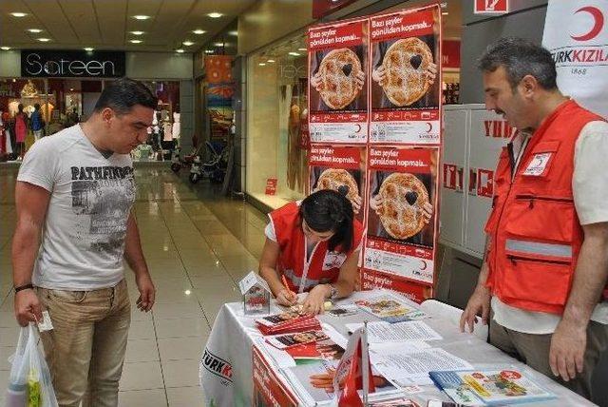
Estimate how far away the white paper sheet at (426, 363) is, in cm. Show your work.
Edges: (380, 374), (469, 363)
Real size ~ 26.7 cm
Size in the image = sqrt((469 - 380)**2 + (374 - 363)**2) = 90 px
Focal length ~ 650 px
Depth = focal length * real size / size in the image = 650 * 26.7 / 90 = 192.8 cm
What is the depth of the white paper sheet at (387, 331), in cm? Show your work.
Edges: (348, 332), (432, 329)
Real size ~ 29.1 cm
Size in the image = sqrt((432 - 348)**2 + (332 - 329)**2) = 84 px
Depth = focal length * real size / size in the image = 650 * 29.1 / 84 = 225.2 cm
